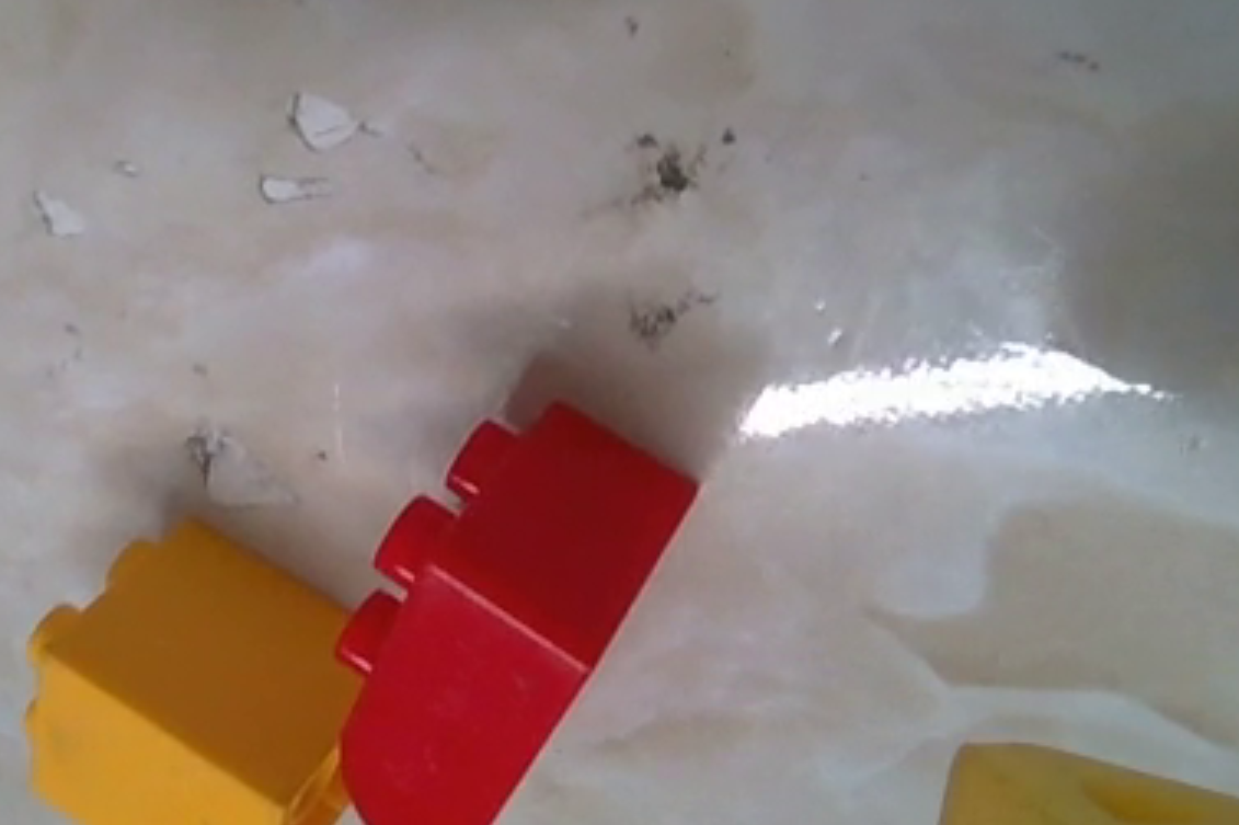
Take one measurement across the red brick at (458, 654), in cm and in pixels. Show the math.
Physical span ≈ 5.1 cm
Edges: (359, 813), (601, 425)
Span in pixels = √((601 − 359)² + (813 − 425)²) = 457 px
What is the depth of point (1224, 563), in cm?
12.0
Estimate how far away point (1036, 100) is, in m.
0.111
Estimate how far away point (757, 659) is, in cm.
15.1
